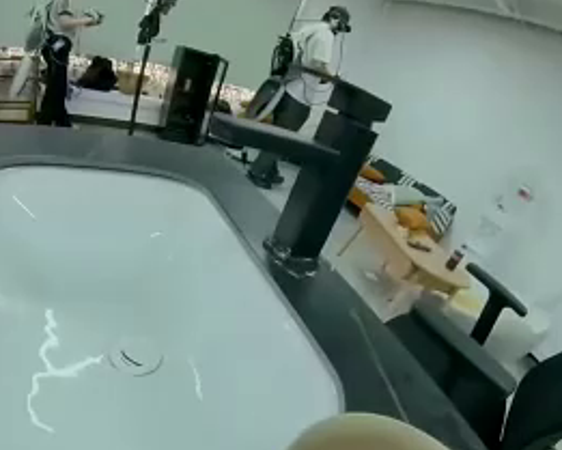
How far is the point at <560, 408> from the point at <543, 265> (metres)?

I get 2.70 m.

Is the gap between the camera and the point at <530, 358> smaller than 1.4 m?

no

How far off is the point at <438, 343> from whoever took this picture (metres)?

Approximately 0.51 m.

